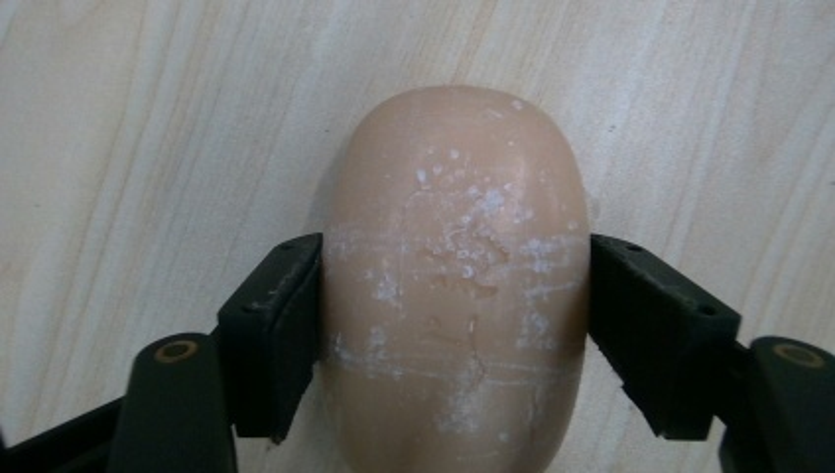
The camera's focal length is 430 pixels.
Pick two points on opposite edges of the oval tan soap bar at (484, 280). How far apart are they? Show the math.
True span ≈ 5.0 cm
Edges: (323, 278), (585, 282)
Span in the image = √((585 - 323)² + (282 - 278)²) = 262 px
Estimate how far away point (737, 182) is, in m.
0.11
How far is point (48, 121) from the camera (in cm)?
10.9
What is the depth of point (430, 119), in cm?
7.9
